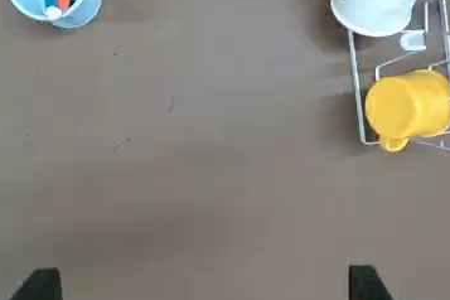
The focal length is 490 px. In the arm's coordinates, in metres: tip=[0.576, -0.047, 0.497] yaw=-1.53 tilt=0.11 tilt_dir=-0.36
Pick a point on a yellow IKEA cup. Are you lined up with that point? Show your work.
Yellow IKEA cup: at (412, 105)
Where the gripper would land: (215, 135)
Gap right in the image ≈ 0.199 m
Gap up in the image ≈ 0.041 m
Image right, in the arm's axes = (cos(yaw), sin(yaw)) = (cos(-1.53), sin(-1.53)) = (0.041, -0.999)
Image up, in the arm's axes = (-sin(yaw), cos(yaw)) = (0.999, 0.041)
Move = gap right × image right + gap up × image up = 0.199 × (0.041, -0.999) + 0.041 × (0.999, 0.041) = (0.049, -0.197) m
Target = tip + move = (0.576, -0.047) + (0.049, -0.197) = (0.625, -0.244) m
Length of the move = √(0.049² + (-0.197)²) = 0.203 m
Lined up (within 0.02 m)? 0.203 ≥ 0.02, so no
